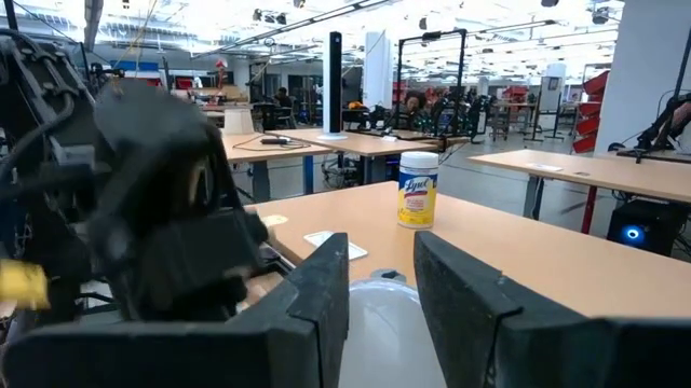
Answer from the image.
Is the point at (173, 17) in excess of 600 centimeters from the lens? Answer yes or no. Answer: no
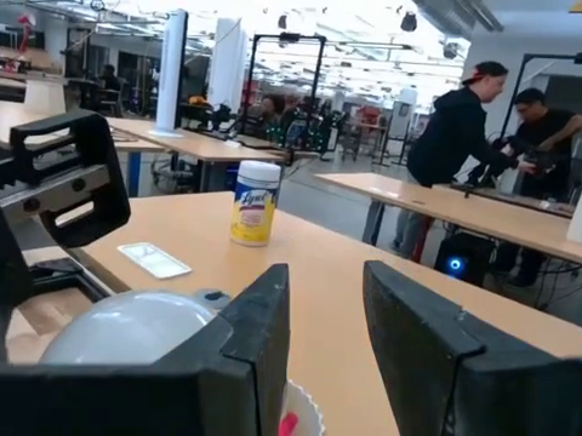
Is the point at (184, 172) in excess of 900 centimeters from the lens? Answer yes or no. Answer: no
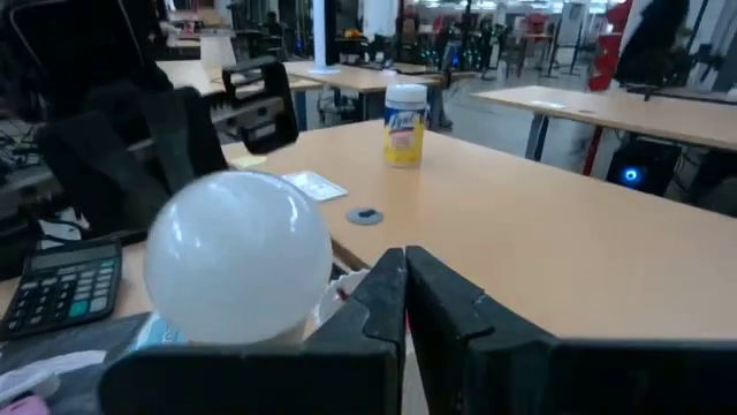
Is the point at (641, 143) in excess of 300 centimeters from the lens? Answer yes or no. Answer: no
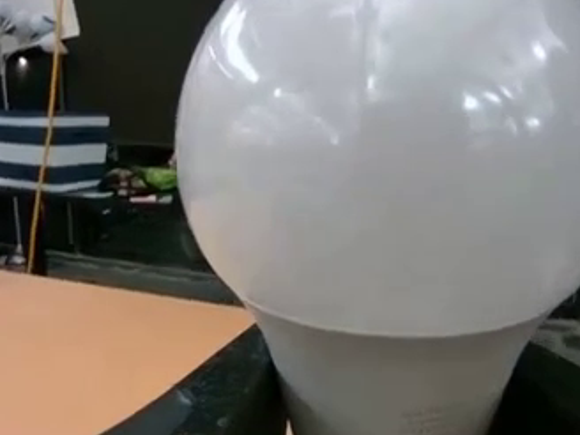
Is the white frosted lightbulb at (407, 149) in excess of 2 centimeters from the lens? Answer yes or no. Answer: yes
